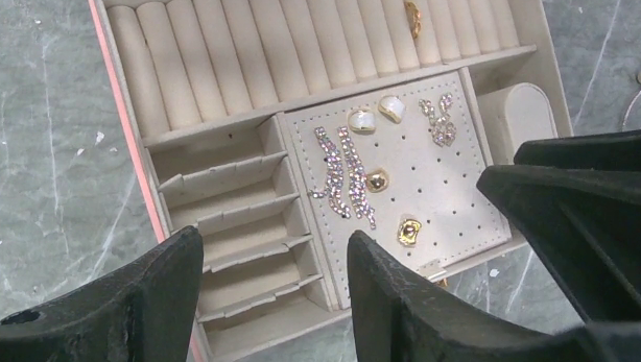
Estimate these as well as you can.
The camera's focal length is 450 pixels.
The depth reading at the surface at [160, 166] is 21.9 cm.
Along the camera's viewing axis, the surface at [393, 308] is 8.6 cm out.
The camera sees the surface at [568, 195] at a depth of 16.0 cm.
